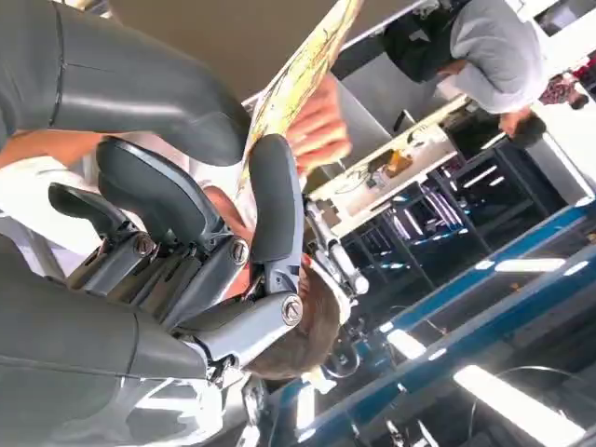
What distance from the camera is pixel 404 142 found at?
2530 mm

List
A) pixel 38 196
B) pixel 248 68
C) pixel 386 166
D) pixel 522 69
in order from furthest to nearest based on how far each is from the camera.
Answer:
pixel 386 166 → pixel 522 69 → pixel 38 196 → pixel 248 68

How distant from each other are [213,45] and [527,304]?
3554 millimetres

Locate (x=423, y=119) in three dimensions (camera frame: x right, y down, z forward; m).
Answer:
(0.727, -0.608, 2.429)

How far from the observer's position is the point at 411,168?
275.3 cm

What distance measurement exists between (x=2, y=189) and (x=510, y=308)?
3496 millimetres

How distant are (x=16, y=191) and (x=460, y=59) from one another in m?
2.086

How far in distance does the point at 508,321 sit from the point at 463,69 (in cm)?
214.4

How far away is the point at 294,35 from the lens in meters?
0.323

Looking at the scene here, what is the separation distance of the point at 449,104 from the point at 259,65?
7.872ft

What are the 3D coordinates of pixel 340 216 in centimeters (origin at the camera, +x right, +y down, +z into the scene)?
(29.4, -4.9, 291.2)

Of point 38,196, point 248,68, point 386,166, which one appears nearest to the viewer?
point 248,68

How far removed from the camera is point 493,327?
3264mm

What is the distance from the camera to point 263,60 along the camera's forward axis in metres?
0.317

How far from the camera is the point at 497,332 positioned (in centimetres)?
328.6

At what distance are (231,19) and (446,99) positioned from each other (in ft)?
7.927

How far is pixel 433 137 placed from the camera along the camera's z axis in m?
2.585

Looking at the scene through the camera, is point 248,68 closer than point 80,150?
Yes

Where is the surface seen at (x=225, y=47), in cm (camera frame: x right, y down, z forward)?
(-5.9, -14.3, 32.5)

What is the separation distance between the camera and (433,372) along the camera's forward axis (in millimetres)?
3294

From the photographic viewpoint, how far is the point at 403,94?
259.9cm

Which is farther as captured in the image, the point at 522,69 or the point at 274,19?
the point at 522,69

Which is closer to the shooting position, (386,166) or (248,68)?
(248,68)
